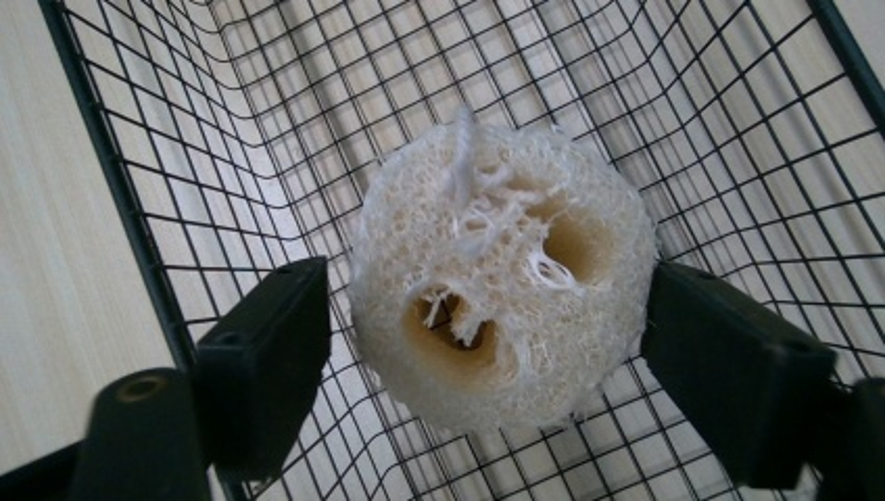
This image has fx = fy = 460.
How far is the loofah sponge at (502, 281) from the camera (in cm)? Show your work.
True span ≈ 5.2 cm
Edges: (353, 251), (644, 310)
Span in the image = √((644 − 353)² + (310 − 251)²) = 297 px
Distance from the camera = focal length × true span ÷ span in the image = 460 × 5.2 ÷ 297 = 8.1 cm
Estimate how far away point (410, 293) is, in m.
0.074
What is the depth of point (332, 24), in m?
0.180
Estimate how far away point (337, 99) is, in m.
0.178
